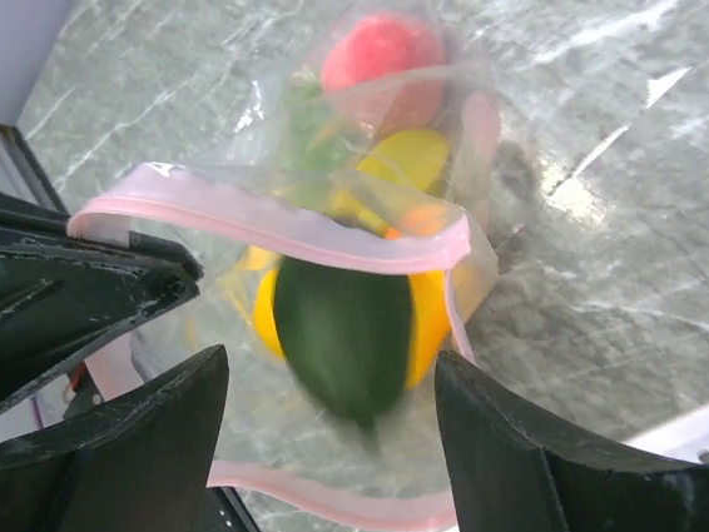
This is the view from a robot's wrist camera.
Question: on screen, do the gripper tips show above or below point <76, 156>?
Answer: Below.

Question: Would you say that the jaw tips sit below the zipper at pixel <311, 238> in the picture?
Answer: Yes.

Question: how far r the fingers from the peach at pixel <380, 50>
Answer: 20.1 centimetres.

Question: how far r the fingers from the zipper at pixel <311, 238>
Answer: 4.2 centimetres.

